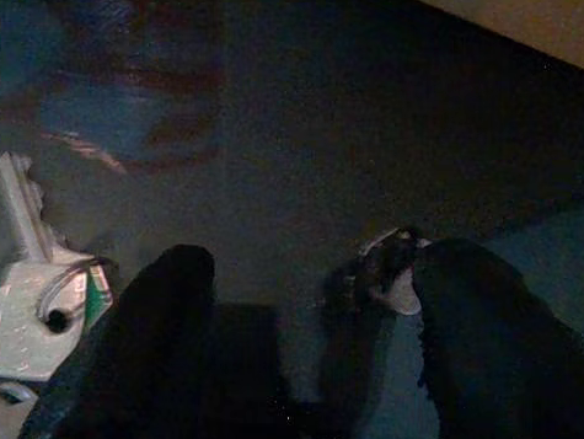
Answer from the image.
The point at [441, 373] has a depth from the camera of 0.085 m.
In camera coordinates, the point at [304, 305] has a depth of 0.124 m.
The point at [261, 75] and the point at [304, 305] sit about 0.062 m from each other.
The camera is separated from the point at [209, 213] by 0.125 m.
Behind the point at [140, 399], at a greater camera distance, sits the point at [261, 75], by 0.070 m.
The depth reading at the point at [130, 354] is 0.067 m.
